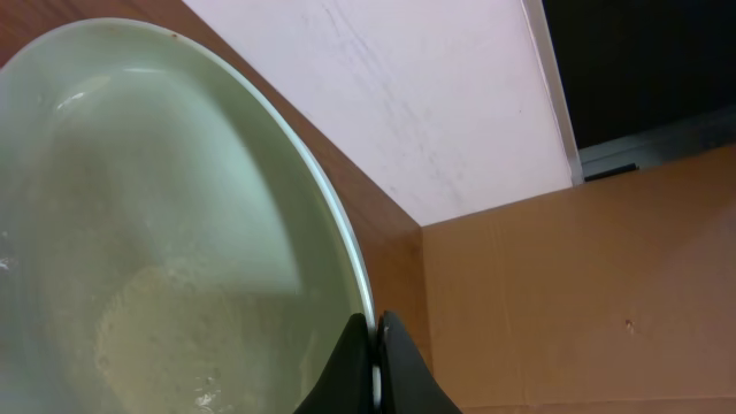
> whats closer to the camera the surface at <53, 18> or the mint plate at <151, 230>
Pretty sure it's the mint plate at <151, 230>.
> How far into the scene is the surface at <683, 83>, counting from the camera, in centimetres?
Depth: 67.3 centimetres.
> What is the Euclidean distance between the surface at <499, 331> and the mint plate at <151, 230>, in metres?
Straight line: 0.758 metres.
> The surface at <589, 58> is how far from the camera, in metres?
It's 0.616 metres away.
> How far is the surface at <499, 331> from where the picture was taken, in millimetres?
That's 752 millimetres.
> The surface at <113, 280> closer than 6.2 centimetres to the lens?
No
